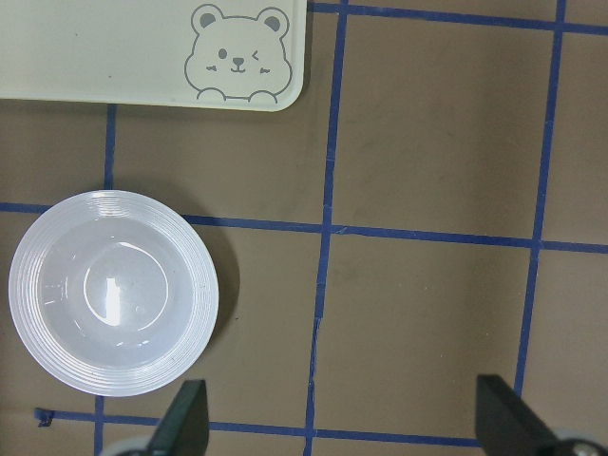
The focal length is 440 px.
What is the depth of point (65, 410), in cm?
51.0
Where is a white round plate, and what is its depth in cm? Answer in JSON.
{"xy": [112, 280], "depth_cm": 49.4}
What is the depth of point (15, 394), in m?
0.508
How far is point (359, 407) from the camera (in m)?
0.512
